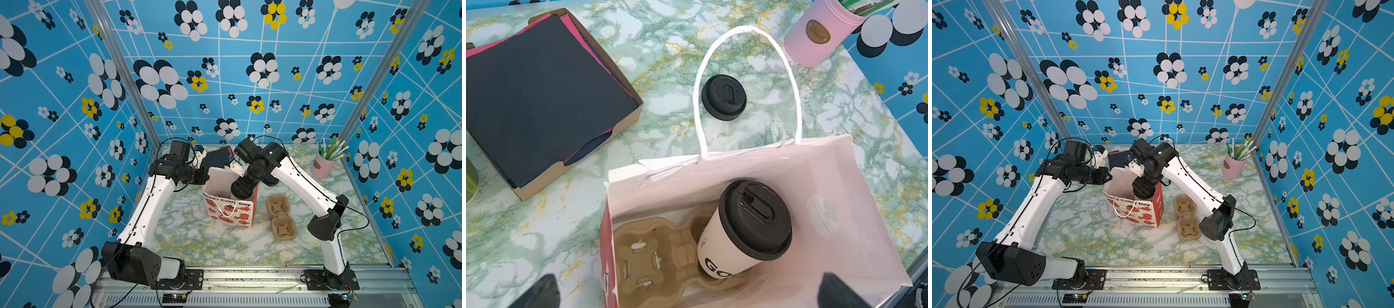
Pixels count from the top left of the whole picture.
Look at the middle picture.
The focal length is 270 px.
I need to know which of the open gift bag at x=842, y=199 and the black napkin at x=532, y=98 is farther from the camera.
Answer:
The black napkin.
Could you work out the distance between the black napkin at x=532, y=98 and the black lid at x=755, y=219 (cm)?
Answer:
30.9cm.
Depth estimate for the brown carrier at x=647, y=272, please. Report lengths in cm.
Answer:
33.5cm.
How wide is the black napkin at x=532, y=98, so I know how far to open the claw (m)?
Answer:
0.179m.
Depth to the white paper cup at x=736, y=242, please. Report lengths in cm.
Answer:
25.9cm.
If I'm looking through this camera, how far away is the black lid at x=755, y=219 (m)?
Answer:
0.265m.
